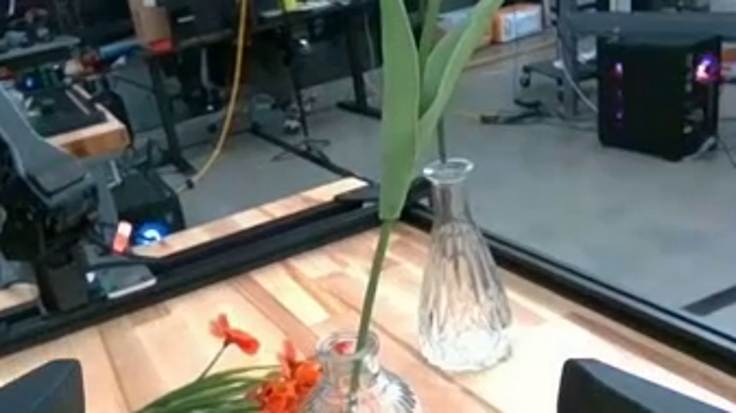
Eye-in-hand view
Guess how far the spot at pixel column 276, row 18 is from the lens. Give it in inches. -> 172.3
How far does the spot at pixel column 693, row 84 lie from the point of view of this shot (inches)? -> 125.7
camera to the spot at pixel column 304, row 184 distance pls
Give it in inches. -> 147.2
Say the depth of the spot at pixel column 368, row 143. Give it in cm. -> 422.8
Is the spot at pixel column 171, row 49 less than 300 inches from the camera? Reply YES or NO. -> YES
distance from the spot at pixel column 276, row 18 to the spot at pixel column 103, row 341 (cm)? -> 395.5
